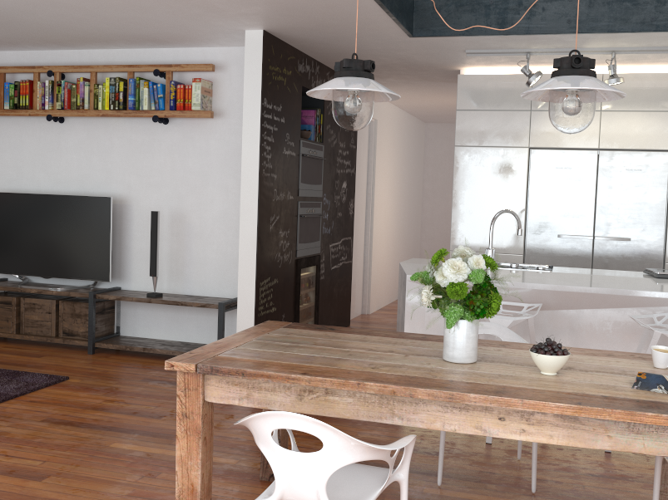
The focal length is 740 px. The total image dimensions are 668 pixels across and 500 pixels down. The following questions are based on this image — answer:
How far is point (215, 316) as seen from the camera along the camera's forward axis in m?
6.08

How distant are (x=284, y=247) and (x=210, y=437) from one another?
125 inches

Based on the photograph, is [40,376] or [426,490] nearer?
[426,490]

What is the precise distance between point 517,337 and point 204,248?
3075 mm

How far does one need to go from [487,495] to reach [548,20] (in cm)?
318

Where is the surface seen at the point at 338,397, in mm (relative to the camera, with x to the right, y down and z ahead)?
(18, 504, 2528)

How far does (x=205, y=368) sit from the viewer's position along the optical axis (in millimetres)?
2620

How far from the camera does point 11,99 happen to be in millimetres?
6354

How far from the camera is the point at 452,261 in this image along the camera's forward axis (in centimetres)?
273

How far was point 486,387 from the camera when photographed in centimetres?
242

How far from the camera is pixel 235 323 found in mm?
6032

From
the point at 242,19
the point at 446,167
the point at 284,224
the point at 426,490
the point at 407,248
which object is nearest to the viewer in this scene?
the point at 426,490

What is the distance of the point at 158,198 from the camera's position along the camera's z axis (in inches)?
243

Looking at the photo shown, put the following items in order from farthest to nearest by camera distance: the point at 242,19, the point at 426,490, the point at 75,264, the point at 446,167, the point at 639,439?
the point at 446,167, the point at 75,264, the point at 242,19, the point at 426,490, the point at 639,439

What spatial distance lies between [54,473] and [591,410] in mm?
2522

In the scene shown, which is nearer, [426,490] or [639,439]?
[639,439]

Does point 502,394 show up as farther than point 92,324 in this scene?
No

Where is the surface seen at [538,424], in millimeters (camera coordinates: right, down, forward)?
(650, 556, 2327)

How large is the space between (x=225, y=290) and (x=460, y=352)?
3.56m

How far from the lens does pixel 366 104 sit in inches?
112

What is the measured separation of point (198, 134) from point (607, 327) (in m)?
3.51

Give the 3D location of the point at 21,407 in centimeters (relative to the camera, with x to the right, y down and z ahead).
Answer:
(-188, 95, 454)

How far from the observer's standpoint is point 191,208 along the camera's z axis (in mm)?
6095
